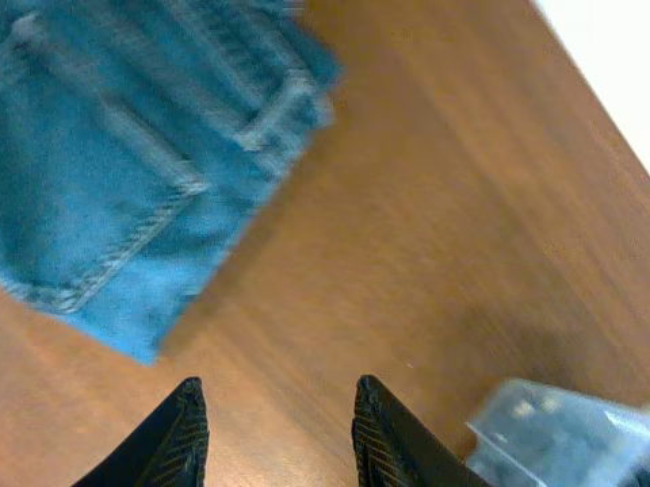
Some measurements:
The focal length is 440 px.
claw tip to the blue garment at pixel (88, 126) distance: 25.1cm
